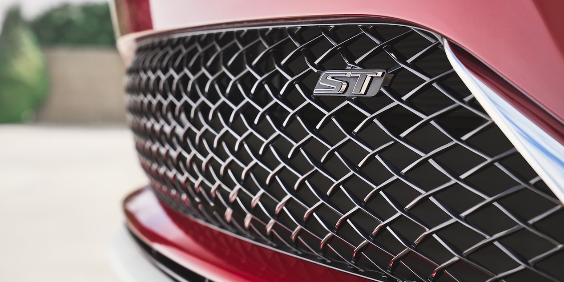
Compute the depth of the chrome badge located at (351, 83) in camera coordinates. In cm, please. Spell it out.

seventy-one centimetres

